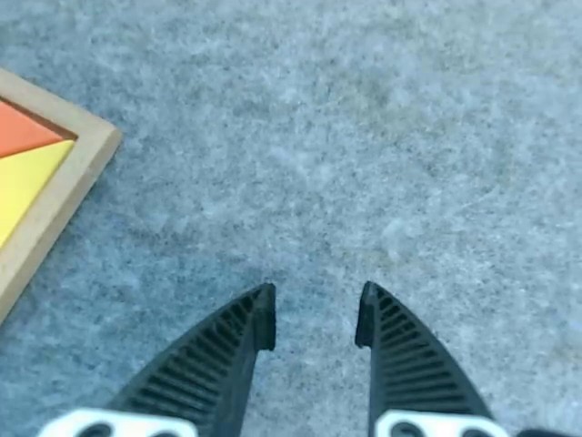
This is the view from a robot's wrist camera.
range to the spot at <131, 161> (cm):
15
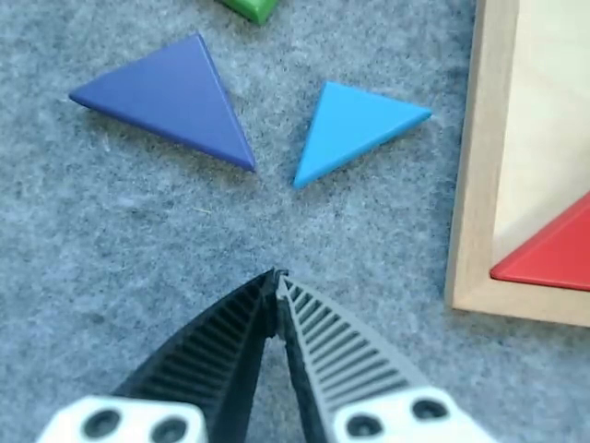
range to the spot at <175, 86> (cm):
13
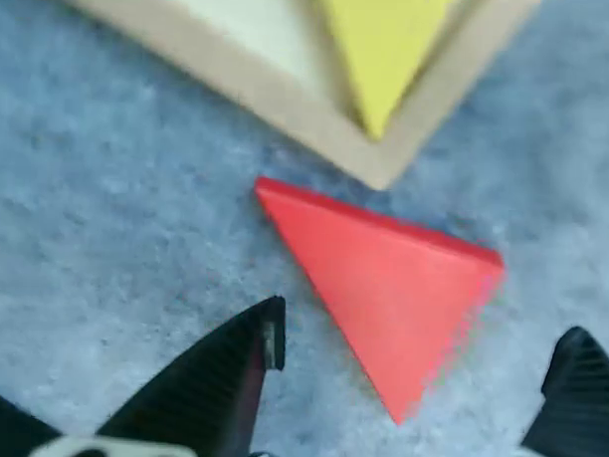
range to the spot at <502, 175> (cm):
11
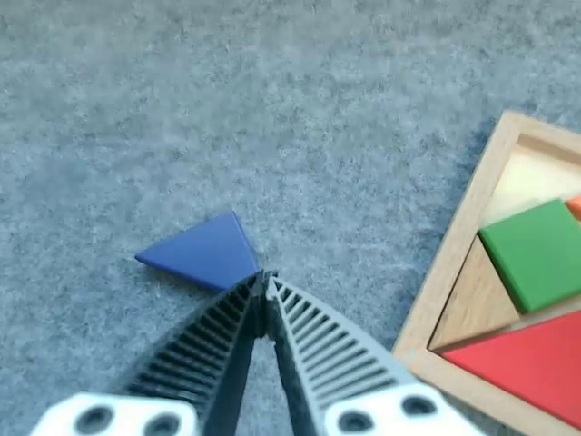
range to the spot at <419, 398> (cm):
8
